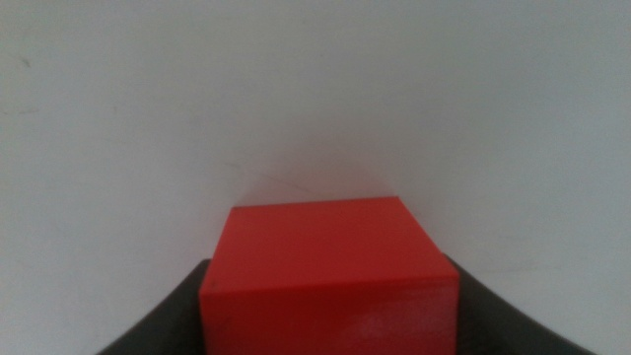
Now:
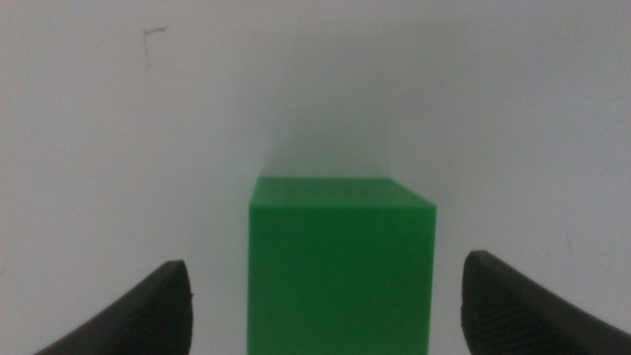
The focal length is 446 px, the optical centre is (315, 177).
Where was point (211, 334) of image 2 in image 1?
out of view
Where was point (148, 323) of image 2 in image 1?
on the gripper
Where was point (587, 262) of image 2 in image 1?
out of view
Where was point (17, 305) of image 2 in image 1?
out of view
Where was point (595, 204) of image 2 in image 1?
out of view
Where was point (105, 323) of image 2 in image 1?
on the gripper
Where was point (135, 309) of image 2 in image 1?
on the gripper
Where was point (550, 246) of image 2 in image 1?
out of view
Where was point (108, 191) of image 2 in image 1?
out of view
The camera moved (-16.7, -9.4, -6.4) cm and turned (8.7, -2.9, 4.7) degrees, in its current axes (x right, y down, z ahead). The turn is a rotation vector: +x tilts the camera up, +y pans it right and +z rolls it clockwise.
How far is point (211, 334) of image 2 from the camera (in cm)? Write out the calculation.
Same point in image 1: out of view, so can't triangulate
Depth by eye ~ 18.5 cm
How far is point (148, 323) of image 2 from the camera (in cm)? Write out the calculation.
Same point in image 1: it moves with the camera, so can't triangulate
Depth by eye ~ 9.4 cm
